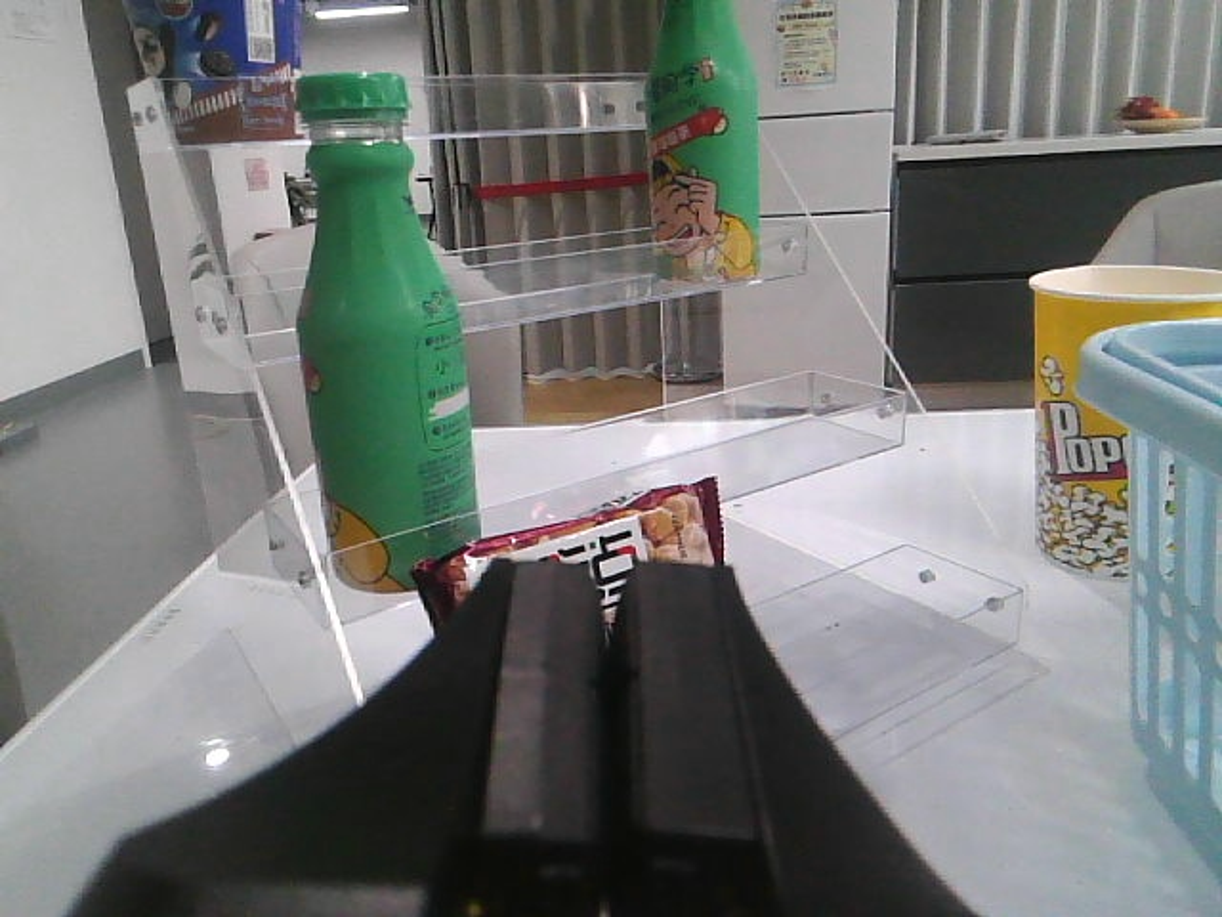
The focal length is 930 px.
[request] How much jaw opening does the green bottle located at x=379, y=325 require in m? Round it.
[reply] 0.06
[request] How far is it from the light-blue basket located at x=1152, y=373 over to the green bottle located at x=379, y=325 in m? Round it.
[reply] 0.28
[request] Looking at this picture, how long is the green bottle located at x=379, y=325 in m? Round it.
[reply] 0.20
